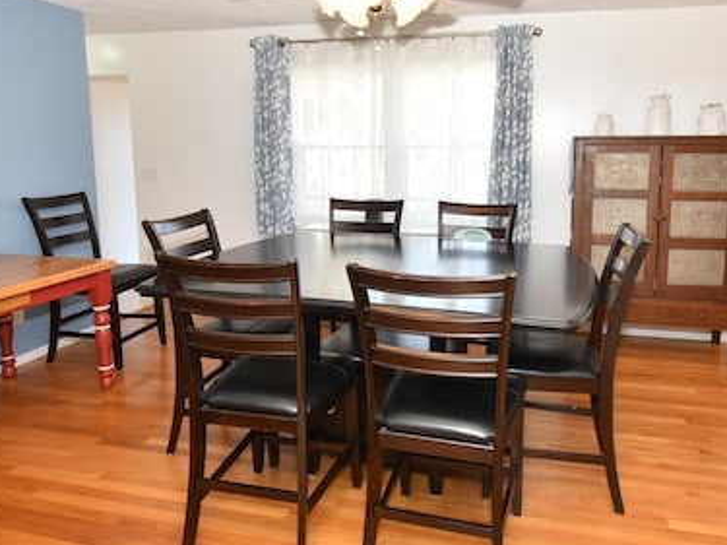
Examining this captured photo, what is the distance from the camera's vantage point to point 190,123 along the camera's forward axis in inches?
186

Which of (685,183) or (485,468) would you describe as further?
(685,183)

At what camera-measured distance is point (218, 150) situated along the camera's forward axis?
4.71m

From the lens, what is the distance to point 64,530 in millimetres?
2278

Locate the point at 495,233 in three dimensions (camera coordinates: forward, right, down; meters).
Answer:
(3.07, 0.74, -0.22)

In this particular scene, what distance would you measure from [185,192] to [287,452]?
114 inches

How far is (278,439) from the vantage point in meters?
2.53

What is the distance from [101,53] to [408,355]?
471 cm

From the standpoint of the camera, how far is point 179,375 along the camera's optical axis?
236 centimetres

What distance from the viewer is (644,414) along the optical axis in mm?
2869

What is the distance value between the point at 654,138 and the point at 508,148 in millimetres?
953

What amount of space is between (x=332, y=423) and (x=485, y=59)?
272 cm

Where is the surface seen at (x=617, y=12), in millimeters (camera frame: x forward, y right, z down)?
(3514, 1728, -1767)

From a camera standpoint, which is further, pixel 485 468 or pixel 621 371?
pixel 621 371

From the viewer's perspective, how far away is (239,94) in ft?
14.9

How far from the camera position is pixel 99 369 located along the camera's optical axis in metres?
3.44

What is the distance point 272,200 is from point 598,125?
8.16 ft

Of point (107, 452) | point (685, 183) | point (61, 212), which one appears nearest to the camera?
point (107, 452)

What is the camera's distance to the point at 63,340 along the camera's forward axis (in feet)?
13.8

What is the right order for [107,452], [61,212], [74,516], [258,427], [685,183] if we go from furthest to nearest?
[61,212] > [685,183] > [107,452] > [74,516] > [258,427]

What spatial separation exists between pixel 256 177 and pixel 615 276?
3000 millimetres

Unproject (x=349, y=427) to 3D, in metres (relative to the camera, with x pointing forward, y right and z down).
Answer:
(2.44, -0.04, 0.64)

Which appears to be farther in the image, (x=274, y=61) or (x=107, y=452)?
(x=274, y=61)
